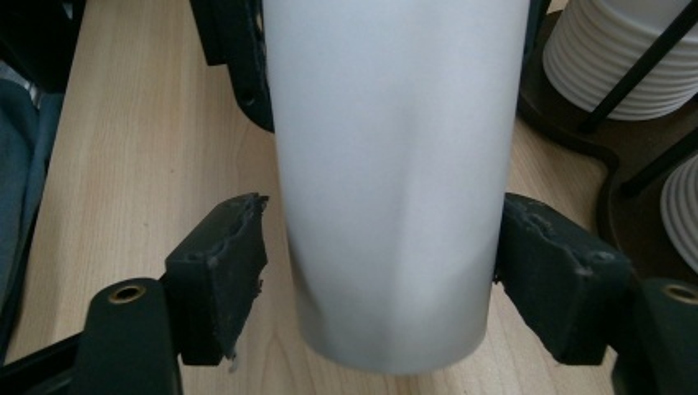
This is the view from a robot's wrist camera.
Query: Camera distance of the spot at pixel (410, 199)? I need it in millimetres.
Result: 67 millimetres
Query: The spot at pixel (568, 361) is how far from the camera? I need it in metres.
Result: 0.069 metres
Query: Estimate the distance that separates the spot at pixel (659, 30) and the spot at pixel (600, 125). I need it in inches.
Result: 2.0 inches
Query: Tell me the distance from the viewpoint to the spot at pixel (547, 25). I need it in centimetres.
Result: 21.8 centimetres
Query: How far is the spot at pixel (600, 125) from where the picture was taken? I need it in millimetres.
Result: 185 millimetres
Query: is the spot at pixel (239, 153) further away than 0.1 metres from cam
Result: yep
